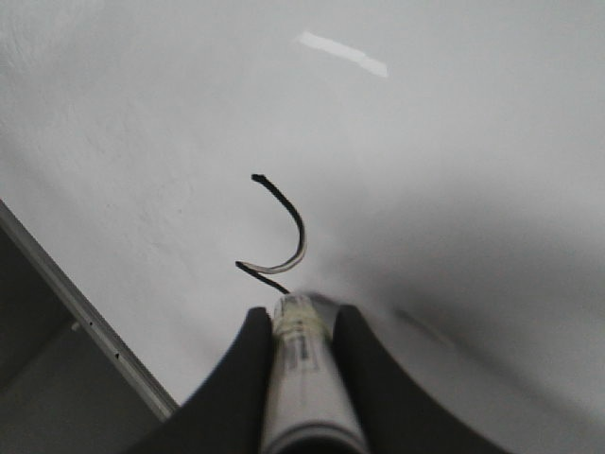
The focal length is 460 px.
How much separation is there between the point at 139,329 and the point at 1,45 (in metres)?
0.209

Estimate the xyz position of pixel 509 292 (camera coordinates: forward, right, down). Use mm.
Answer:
(143, 62, 23)

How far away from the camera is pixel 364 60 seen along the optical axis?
0.499ft

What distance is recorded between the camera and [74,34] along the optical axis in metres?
0.248

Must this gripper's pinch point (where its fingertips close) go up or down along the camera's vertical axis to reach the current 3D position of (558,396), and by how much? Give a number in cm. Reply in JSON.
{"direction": "down", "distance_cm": 2.3}

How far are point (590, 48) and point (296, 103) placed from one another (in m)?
0.094

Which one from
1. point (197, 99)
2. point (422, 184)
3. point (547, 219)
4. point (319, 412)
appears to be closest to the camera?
point (319, 412)

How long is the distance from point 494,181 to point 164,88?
15.2 cm

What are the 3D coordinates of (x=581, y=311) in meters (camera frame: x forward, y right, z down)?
(0.131, 0.077, 0.027)

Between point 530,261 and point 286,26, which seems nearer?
point 530,261

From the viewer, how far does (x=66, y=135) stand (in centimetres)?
27.9

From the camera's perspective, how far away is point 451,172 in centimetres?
14.4

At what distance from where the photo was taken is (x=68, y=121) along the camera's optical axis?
0.273m

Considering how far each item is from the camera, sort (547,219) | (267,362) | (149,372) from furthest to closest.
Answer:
1. (149,372)
2. (547,219)
3. (267,362)

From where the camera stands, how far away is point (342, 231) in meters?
0.175

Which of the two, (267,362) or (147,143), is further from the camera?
(147,143)

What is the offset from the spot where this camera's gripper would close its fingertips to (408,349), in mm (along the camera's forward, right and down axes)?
(53, 37, 17)

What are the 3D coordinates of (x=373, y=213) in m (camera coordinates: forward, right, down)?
(0.164, 0.024, -0.001)

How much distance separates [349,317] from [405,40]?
3.45 inches

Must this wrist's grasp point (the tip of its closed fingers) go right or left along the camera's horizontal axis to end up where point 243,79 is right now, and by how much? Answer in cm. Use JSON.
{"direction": "left", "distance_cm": 2.6}

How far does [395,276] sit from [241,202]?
0.248 ft

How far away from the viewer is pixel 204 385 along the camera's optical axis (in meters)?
0.079

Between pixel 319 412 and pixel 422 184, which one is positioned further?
pixel 422 184

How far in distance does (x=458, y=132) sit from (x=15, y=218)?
34.9 centimetres

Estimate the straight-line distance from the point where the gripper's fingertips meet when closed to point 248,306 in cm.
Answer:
10.3

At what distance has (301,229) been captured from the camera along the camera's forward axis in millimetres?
185

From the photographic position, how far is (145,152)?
23.5 centimetres
